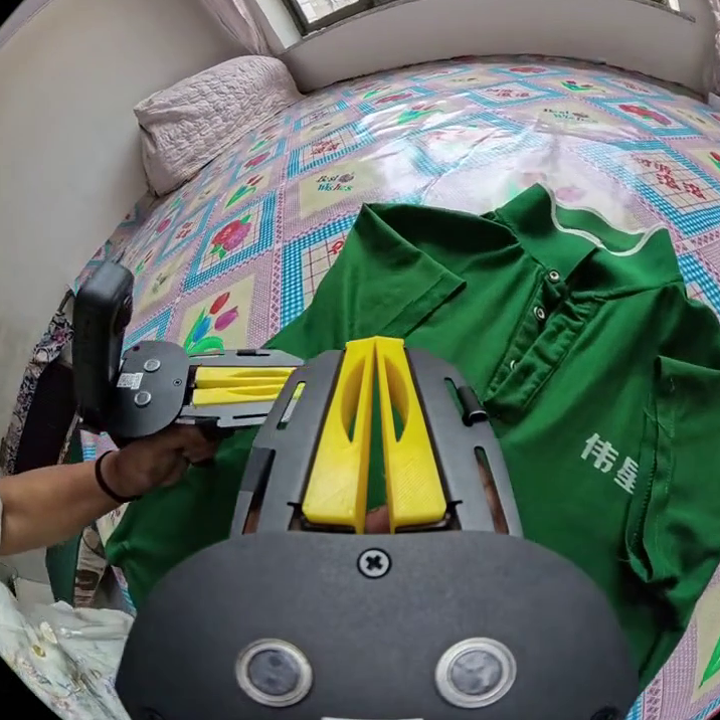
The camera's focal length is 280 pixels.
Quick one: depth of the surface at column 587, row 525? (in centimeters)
13.7
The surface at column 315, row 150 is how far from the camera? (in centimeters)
63.4
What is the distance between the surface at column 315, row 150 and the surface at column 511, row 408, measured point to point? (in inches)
30.9
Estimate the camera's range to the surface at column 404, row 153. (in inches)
17.7
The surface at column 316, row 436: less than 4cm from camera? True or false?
False.
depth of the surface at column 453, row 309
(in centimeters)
25.7
